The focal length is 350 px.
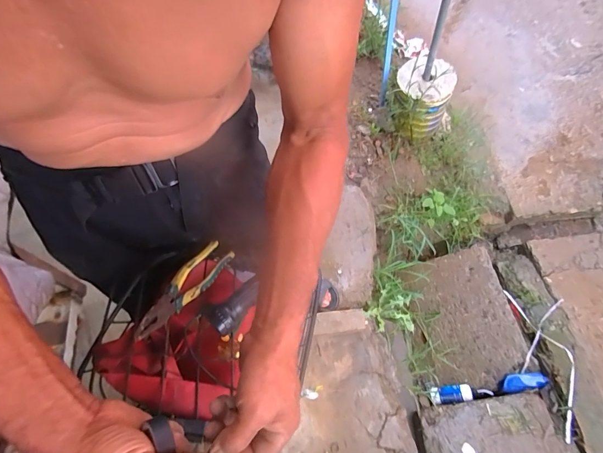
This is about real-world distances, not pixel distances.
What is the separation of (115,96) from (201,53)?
0.078m

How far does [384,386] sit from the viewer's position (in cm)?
122.6

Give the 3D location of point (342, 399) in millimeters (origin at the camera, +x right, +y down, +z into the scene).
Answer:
(142, 589, 1177)

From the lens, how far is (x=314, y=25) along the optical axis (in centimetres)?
27.1

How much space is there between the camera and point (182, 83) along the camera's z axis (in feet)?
0.897

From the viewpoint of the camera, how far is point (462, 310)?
1.564 m

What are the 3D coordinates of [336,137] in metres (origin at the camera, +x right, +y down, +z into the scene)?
(0.040, -0.100, 0.387)

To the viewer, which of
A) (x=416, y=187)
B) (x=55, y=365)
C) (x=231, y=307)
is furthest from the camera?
(x=416, y=187)

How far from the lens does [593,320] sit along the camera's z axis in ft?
4.806

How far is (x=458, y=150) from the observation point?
186.2cm

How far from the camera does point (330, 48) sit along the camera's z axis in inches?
11.45

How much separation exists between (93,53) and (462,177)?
6.131 ft

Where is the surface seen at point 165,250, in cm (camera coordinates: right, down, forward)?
(-23.7, 4.2, 62.1)

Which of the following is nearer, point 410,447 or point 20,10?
point 20,10

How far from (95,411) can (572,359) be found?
1.716 m

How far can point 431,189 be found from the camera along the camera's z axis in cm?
176.1

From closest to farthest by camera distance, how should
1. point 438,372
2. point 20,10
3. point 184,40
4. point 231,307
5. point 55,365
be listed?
point 20,10 → point 184,40 → point 55,365 → point 231,307 → point 438,372

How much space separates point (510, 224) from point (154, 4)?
6.619 feet

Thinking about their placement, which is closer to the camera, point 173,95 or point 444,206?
point 173,95

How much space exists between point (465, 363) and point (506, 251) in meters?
0.651

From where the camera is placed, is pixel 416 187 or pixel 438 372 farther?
pixel 416 187

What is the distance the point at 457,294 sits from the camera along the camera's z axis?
62.70 inches

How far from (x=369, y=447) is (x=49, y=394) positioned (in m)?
1.085
